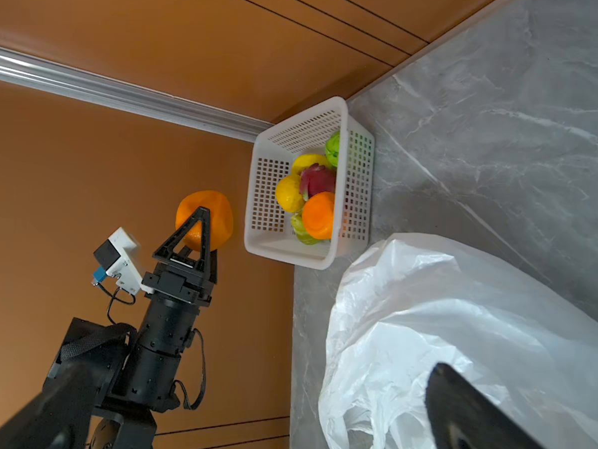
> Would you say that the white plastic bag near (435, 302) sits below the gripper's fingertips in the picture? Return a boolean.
False.
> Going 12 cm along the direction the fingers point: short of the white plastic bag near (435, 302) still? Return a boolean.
True
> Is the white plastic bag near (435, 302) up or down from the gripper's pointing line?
Go down.
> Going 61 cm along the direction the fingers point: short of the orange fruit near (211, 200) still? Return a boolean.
False
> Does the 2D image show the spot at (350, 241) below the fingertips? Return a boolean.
False.
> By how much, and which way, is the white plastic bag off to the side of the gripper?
Approximately 16 cm to the right.
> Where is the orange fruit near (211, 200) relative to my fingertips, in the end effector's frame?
The gripper should go 6 cm to the left, 12 cm down and 33 cm forward.
